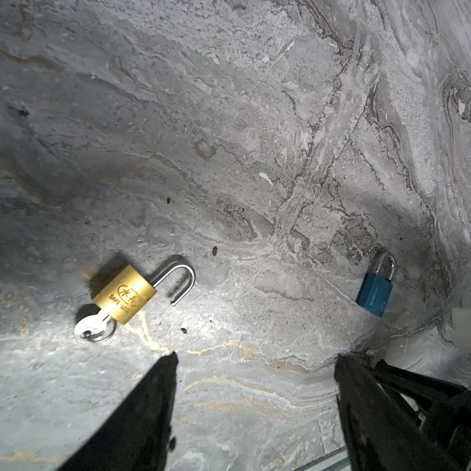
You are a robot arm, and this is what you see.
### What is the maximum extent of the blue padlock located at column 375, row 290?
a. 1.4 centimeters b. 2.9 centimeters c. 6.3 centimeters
c

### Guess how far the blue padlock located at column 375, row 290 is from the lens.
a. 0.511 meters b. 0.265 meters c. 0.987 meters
b

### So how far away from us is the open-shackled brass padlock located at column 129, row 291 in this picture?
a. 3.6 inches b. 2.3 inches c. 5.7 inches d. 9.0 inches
c

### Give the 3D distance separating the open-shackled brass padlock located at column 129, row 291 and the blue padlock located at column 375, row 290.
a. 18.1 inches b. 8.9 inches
b

